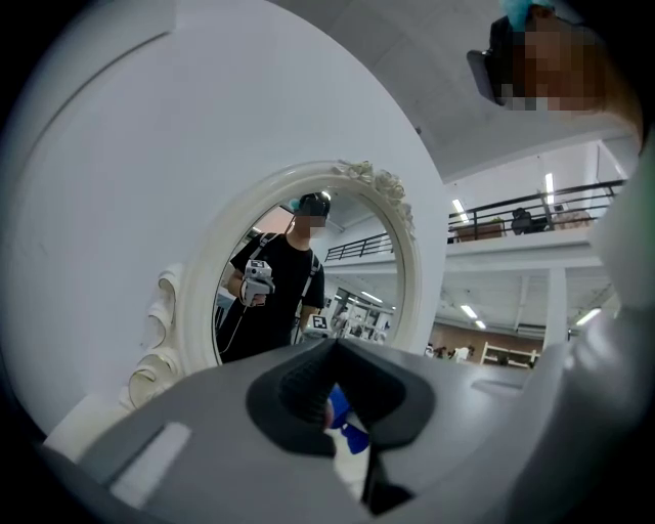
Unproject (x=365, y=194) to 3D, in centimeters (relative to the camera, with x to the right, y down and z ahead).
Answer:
(8.5, -16.2, 35.3)

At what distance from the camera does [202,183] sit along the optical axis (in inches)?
7.79

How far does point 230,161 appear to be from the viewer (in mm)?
219

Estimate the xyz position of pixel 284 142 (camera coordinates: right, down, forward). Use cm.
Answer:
(-9.7, -24.7, 26.7)

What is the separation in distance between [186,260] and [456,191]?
5.296 metres

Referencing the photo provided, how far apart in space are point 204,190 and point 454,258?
2906 millimetres

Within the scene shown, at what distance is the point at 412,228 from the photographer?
397 millimetres

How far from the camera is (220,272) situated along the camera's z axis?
0.209 metres

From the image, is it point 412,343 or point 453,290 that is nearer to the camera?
point 412,343

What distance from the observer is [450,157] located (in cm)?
248.3

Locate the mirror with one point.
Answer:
[353,256]

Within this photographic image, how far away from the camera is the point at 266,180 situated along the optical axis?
0.228 meters

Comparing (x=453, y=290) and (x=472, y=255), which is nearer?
(x=472, y=255)

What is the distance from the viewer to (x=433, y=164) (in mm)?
675

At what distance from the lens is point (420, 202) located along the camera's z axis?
0.521 meters

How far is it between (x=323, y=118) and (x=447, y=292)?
4328 millimetres

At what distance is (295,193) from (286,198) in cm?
2.0

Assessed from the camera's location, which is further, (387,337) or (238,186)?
(387,337)
